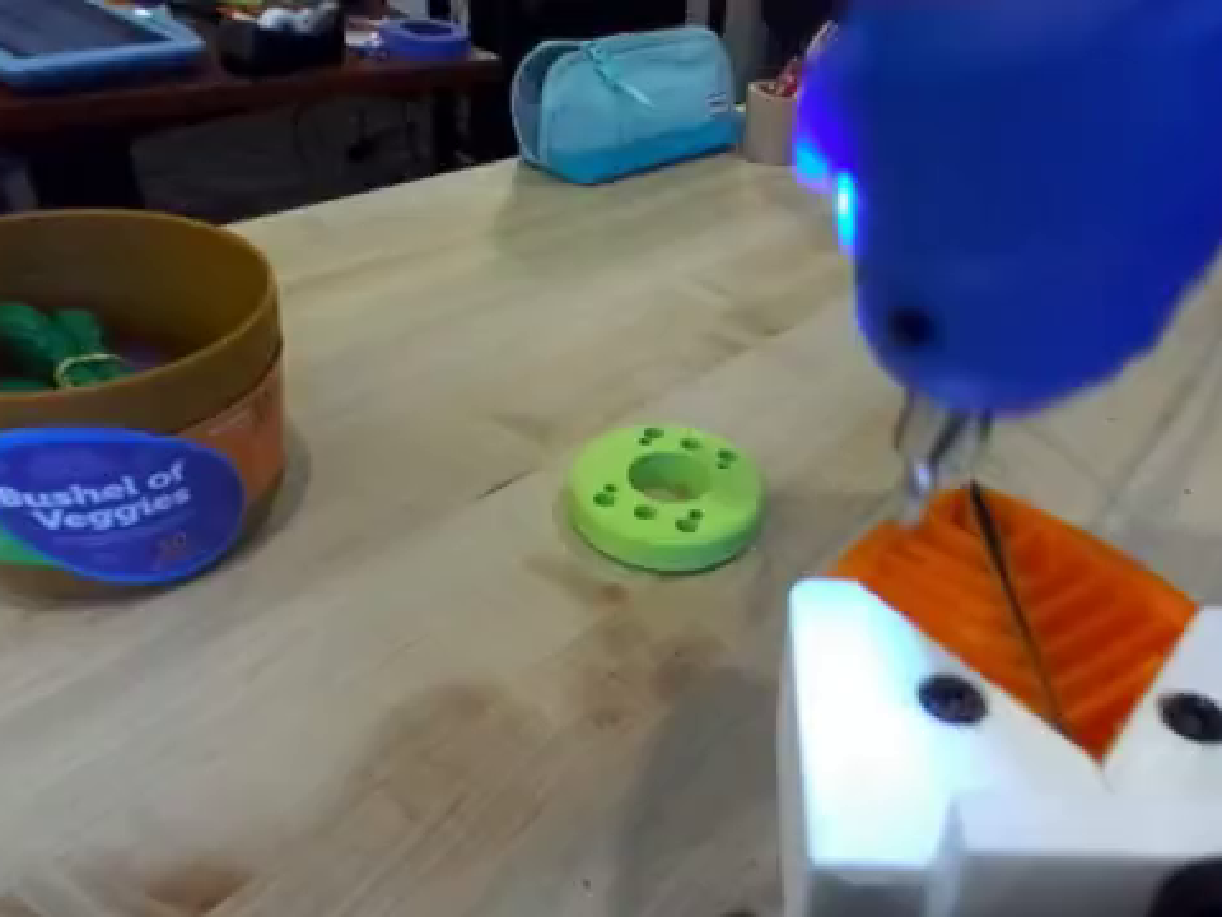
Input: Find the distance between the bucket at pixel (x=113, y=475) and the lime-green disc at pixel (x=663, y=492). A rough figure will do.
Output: 0.22 metres
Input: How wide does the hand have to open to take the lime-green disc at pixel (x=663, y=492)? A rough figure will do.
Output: That'd be about 0.09 metres.
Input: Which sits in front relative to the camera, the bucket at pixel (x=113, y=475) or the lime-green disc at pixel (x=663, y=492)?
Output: I'd say the bucket.
